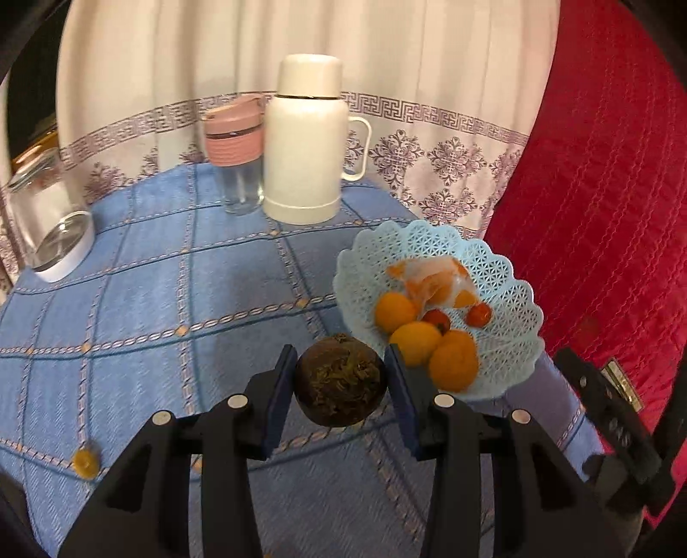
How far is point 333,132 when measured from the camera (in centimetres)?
30.6

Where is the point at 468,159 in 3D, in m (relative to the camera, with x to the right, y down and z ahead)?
(0.363, -0.353, 0.631)

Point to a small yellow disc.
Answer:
(85,462)

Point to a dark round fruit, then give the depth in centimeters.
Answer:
(340, 380), 10.1 centimeters

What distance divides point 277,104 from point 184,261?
0.755 feet

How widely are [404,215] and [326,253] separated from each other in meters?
0.19

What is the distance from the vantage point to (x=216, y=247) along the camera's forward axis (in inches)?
12.28

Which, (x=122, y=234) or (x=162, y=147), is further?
(x=162, y=147)

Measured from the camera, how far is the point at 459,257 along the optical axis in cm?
30.0

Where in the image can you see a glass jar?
(47, 210)

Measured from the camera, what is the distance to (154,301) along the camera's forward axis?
0.23 m

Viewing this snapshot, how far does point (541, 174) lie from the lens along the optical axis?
72.2 cm

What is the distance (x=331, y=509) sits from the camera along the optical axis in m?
0.13

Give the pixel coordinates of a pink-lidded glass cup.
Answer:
[236,155]

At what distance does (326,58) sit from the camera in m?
0.24

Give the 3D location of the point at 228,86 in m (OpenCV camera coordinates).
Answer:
(-0.216, -0.376, 0.369)

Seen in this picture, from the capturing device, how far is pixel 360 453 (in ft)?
0.54

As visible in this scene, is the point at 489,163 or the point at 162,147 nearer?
the point at 162,147

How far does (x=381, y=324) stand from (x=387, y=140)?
47.0 cm

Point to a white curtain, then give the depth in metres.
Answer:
(430,86), 0.510 metres

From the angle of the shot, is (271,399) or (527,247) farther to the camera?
(527,247)

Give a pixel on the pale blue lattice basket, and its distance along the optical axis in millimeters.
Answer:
(507, 275), 262 millimeters

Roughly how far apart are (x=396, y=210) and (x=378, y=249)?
0.19 m
